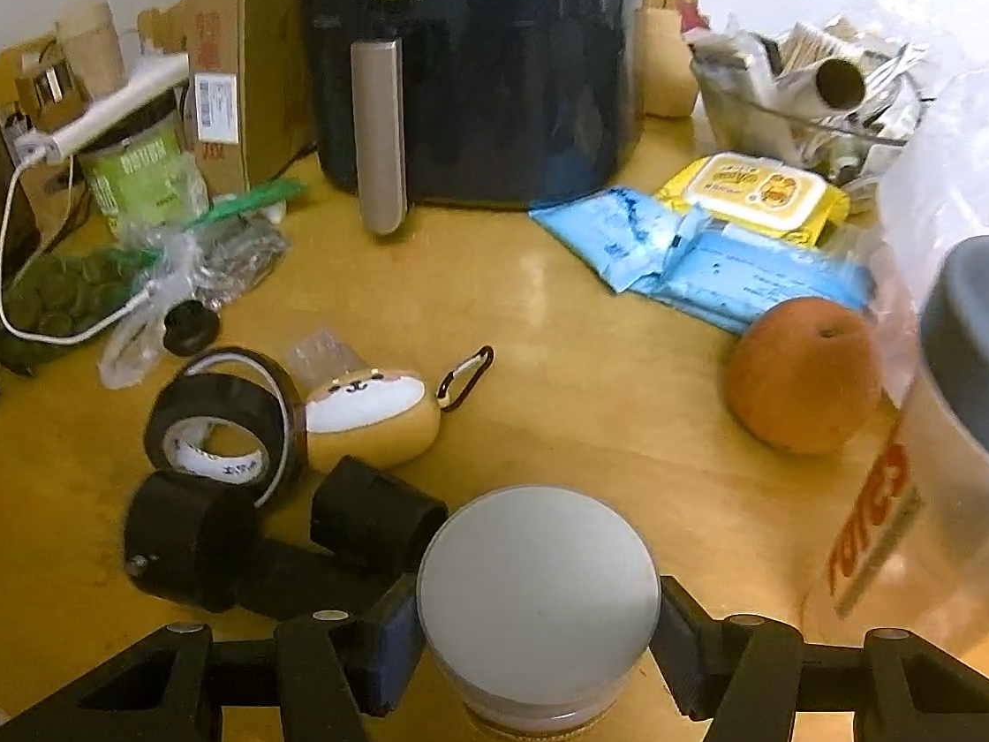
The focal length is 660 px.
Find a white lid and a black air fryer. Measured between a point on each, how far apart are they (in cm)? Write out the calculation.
White lid: at (537, 596), depth: about 12.3 cm
Black air fryer: at (478, 22), depth: about 36.7 cm
Offset in the image plane: about 29.6 cm
Depth offset = 36.7 - 12.3 = 24.4 cm
Straight-line distance = sqrt(offset in the image plane^2 + depth offset^2) = sqrt(29.6^2 + 24.4^2) = 38.4 cm
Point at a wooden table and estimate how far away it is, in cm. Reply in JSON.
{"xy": [601, 384], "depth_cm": 36.3}
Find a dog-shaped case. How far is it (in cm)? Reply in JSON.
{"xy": [372, 415], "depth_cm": 29.6}
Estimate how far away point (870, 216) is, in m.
0.43
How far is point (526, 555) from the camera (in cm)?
12.8
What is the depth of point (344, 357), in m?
0.37
